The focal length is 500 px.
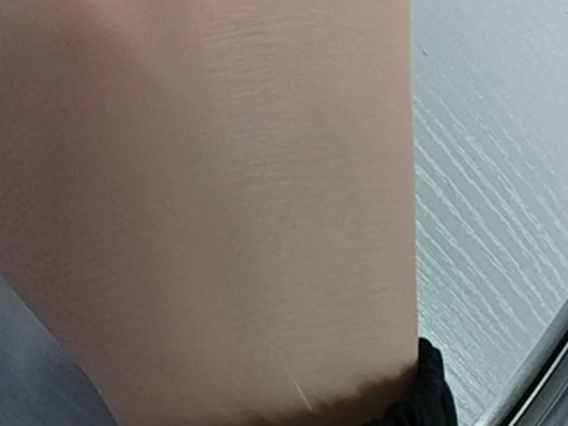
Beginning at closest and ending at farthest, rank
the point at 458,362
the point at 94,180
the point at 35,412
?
the point at 94,180 < the point at 35,412 < the point at 458,362

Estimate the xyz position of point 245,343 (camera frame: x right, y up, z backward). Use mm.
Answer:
(-5, -17, -62)

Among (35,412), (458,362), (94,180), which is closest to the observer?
(94,180)

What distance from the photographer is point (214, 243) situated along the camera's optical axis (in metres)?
0.061

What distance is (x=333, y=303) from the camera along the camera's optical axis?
65 millimetres

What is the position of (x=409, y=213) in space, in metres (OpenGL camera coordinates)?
(0.019, 0.000, -0.075)

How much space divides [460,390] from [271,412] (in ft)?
0.247

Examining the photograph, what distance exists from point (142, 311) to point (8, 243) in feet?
0.082

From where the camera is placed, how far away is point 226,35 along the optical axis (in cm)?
6.1

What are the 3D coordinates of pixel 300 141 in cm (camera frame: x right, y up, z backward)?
(0.2, 0.9, -6.4)

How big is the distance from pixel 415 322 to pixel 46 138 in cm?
6.0

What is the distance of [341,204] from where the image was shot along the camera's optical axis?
2.62 inches

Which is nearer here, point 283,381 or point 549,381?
point 283,381

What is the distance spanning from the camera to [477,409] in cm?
11.9

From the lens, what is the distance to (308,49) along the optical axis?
0.065m

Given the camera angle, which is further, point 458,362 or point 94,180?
point 458,362

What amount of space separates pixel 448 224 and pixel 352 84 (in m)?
0.064

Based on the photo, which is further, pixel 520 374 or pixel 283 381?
pixel 520 374

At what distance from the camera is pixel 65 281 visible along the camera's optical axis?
2.54 inches

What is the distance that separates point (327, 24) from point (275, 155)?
0.068 ft

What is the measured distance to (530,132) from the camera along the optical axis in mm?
127

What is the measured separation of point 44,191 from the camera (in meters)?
0.063
